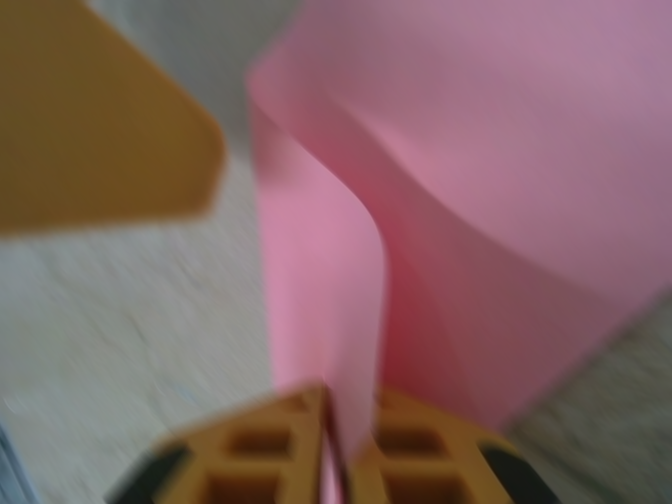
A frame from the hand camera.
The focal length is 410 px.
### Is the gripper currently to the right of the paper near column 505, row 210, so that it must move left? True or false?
False

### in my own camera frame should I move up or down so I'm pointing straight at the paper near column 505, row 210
Up

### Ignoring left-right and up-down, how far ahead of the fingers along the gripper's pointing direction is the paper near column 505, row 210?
6 millimetres

